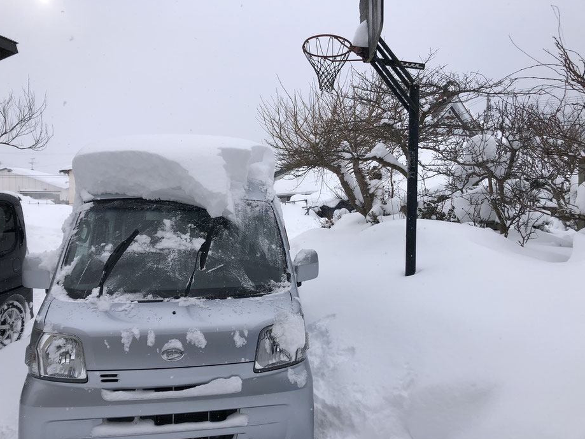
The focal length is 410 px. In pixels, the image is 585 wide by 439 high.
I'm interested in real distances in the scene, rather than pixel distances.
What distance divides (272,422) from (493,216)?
7432 mm

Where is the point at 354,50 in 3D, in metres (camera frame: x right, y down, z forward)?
(0.84, -2.26, 5.54)

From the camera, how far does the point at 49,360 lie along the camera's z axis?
2.24 m

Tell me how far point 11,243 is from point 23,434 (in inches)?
151

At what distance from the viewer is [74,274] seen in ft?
8.85

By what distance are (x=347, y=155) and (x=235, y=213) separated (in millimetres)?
6893

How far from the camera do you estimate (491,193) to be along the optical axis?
7423 millimetres

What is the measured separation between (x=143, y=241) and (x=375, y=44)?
364cm

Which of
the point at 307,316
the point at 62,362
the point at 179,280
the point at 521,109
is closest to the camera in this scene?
the point at 62,362

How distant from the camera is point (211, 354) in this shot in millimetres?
2251

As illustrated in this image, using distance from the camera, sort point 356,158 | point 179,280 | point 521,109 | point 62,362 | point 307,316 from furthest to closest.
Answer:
point 356,158, point 521,109, point 307,316, point 179,280, point 62,362

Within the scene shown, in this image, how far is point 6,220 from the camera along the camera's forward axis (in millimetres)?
5157

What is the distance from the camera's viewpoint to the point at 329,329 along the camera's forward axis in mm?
4277

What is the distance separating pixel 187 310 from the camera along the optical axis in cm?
238

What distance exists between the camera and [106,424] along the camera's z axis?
7.06 feet

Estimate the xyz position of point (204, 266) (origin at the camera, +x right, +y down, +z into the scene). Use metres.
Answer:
(-0.58, 0.31, 2.73)

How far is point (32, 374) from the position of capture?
2.27m

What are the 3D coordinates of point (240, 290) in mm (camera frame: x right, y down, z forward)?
(-330, 446, 2609)

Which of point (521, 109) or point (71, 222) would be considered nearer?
point (71, 222)

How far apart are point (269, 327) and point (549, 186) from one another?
6411 millimetres

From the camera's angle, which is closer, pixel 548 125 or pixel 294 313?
pixel 294 313

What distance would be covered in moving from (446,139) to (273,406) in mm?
8352

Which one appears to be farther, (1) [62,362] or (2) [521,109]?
(2) [521,109]
